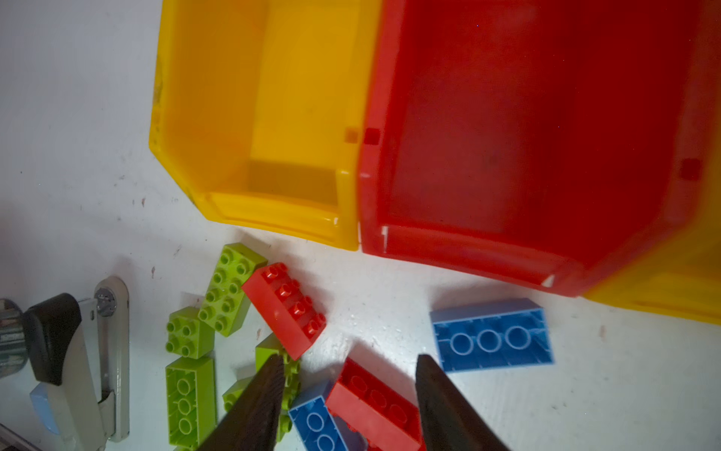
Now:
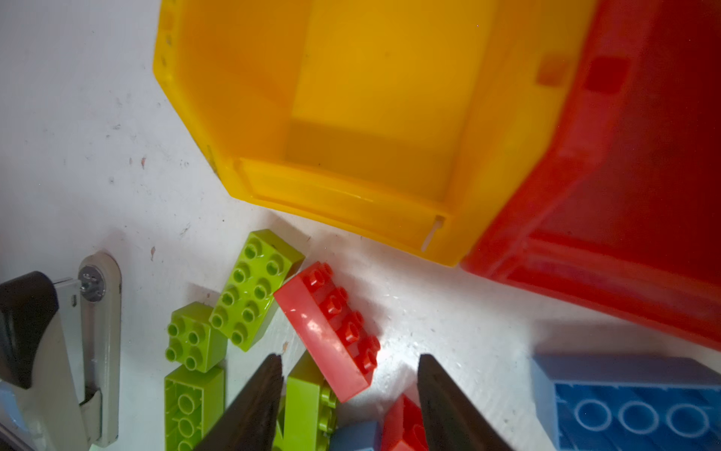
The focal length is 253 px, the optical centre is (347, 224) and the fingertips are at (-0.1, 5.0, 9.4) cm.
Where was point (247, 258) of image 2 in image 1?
[222, 263]
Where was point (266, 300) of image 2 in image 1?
[239, 294]
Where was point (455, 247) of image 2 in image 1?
[349, 236]
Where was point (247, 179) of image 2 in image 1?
[216, 206]
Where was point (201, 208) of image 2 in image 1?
[189, 232]
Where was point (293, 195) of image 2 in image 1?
[250, 214]
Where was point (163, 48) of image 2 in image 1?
[154, 134]
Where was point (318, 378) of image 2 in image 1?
[278, 346]
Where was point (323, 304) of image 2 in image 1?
[277, 291]
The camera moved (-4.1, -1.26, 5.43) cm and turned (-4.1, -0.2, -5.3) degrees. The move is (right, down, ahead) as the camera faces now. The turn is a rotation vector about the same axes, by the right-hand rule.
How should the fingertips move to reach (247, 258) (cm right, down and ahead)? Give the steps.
In image 1: (222, 263)
Lens distortion: small
With the camera's turn undone = (222, 263) rotated by (4.1, 0.2, 5.3) degrees = (222, 233)
Disparity in x = 222 - 247 = -25 px
Pixels from centre = 222 - 347 = -125 px
Depth = (focal length * move right - pixels from centre * move ahead) / disparity = (253 * (-4.1) - (-125) * 5.43) / (-25) = (-1037.3 - (-678.75)) / (-25) = -358.55 / (-25) = 14.3 cm
Right of the camera ~ -5.6 cm
Down from the camera ~ 1.8 cm
Offset = (right, down, depth) - fingertips = (-5.6, 1.8, 14.3) - (-0.1, 5.0, 9.4) = (-5.5, -3.2, 4.9) cm
Between the fingers? no
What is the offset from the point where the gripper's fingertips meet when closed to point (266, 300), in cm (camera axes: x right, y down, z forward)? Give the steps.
In image 1: (239, 294)
Lens distortion: small
With the camera's turn undone = (239, 294) rotated by (4.1, 0.2, 5.3) degrees = (237, 265)
Disparity in y = 265 - 300 = -35 px
Pixels from centre = 265 - 224 = 41 px
Depth = (focal length * move down - pixels from centre * move ahead) / disparity = (253 * (-1.26) - 41 * 5.43) / (-35) = (-318.78 - 222.63) / (-35) = -541.41 / (-35) = 15.5 cm
Right of the camera ~ -4.9 cm
Down from the camera ~ 4.3 cm
Offset = (right, down, depth) - fingertips = (-4.9, 4.3, 15.5) - (-0.1, 5.0, 9.4) = (-4.8, -0.7, 6.1) cm
Between the fingers? no
